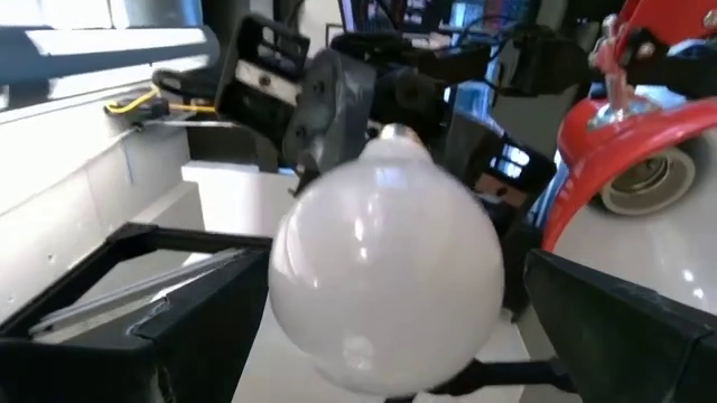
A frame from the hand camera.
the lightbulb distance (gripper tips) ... 3.3 centimetres
